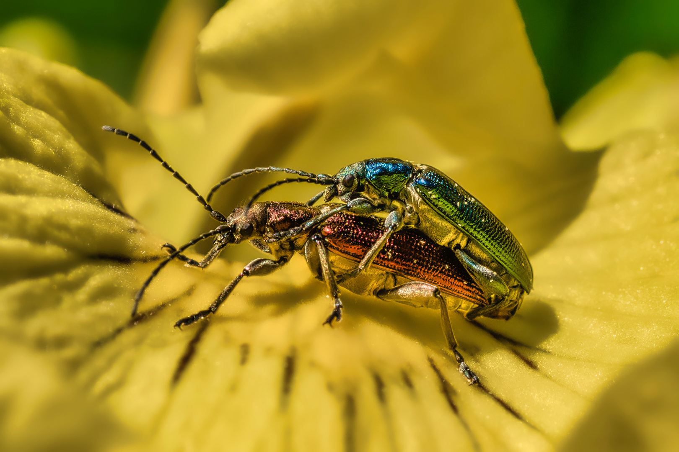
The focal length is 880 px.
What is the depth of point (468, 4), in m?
0.028
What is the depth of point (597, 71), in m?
0.036
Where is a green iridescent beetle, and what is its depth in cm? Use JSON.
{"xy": [431, 217], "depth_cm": 2.7}
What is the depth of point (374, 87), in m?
0.031
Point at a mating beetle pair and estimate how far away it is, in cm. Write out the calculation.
Position in the image: (402, 207)
Endpoints: (107, 129), (527, 261)
Size in the image = √((527 - 107)² + (261 - 129)²) = 440 px
Actual size ≈ 1.3 cm
Depth = focal length × actual size / size in the image = 880 × 1.3 / 440 = 2.6 cm
